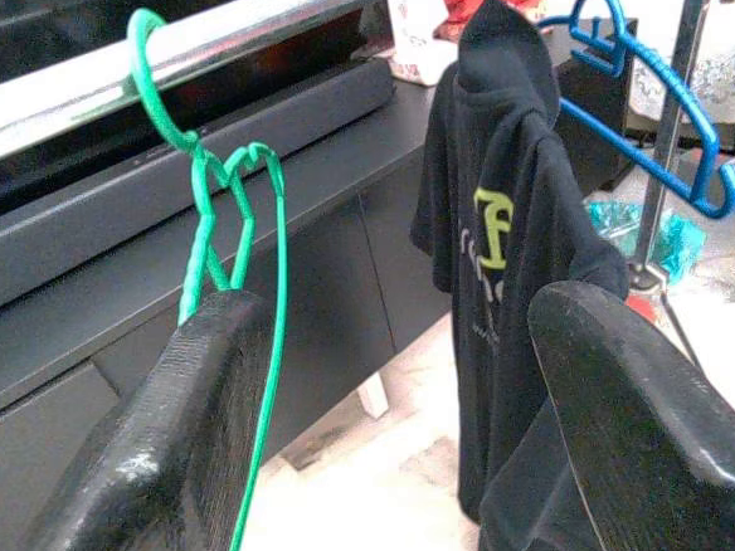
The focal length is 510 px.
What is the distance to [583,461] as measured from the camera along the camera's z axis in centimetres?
8.3

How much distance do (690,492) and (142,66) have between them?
0.638ft

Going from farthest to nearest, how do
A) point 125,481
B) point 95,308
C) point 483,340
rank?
point 95,308 > point 483,340 > point 125,481

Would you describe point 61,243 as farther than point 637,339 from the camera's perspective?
Yes

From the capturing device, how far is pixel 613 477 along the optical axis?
73 millimetres

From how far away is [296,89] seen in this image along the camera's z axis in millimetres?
828

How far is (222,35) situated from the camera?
0.21 metres

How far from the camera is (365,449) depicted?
1026 millimetres

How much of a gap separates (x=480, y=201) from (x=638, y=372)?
0.31m

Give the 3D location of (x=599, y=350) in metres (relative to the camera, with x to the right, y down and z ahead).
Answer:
(0.035, 0.011, 0.076)

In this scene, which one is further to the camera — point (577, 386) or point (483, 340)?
point (483, 340)

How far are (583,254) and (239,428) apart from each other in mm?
222

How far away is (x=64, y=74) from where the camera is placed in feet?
0.59

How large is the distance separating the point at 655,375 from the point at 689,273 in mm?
1361

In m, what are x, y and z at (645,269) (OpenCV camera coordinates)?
(0.425, -0.009, 0.777)

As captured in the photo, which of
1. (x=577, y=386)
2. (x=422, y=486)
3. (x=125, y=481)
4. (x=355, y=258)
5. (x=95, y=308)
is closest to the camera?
(x=125, y=481)

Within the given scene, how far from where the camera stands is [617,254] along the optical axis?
0.821 feet

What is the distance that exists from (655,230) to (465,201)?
1.480 feet

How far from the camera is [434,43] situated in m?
0.95

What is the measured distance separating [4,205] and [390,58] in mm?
695

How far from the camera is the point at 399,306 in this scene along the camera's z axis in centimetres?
86.7

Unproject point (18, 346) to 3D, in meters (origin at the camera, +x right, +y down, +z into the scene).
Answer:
(-0.385, 0.079, 0.565)

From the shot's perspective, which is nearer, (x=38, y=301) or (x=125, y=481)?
(x=125, y=481)
